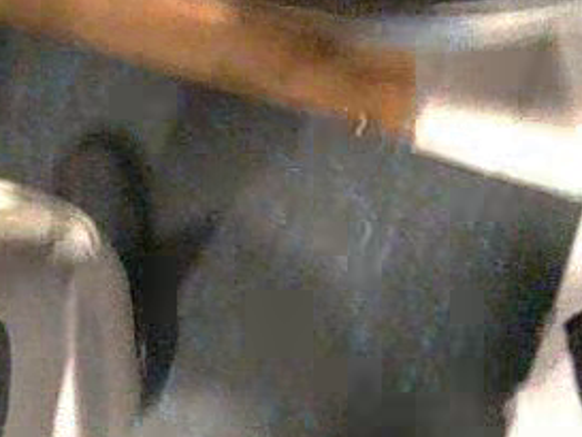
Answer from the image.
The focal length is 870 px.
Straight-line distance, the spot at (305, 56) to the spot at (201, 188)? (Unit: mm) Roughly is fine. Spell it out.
One hundred twenty-one millimetres.
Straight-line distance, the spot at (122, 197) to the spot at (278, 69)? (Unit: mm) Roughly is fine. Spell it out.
One hundred forty-five millimetres.
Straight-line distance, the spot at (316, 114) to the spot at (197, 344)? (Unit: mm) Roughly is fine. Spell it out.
One hundred eighty-six millimetres.
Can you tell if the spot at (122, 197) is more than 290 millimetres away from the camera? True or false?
True.
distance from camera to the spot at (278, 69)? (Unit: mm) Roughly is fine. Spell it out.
Six hundred twenty-eight millimetres.
